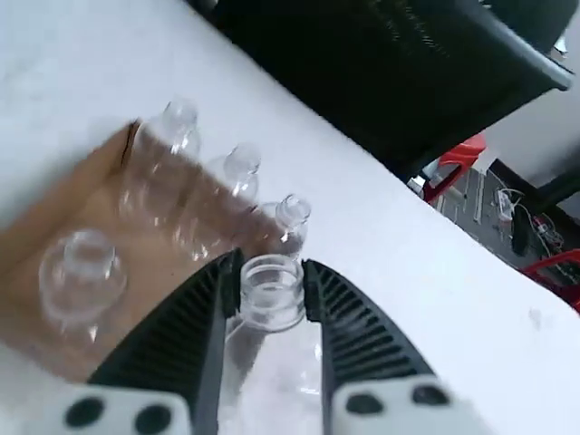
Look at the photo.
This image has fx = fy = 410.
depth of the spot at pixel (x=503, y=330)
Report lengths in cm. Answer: 45.4 cm
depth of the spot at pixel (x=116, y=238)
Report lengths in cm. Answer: 31.4 cm
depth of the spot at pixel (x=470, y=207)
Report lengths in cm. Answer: 194.5 cm
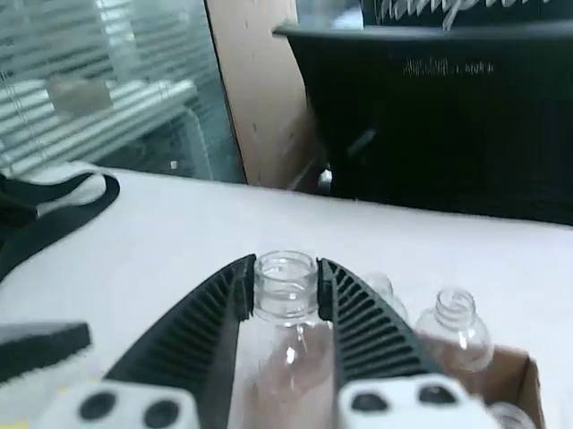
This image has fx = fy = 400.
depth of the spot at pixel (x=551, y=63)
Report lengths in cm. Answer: 42.3 cm
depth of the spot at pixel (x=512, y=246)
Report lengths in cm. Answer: 41.7 cm
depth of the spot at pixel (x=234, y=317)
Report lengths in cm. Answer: 11.2 cm
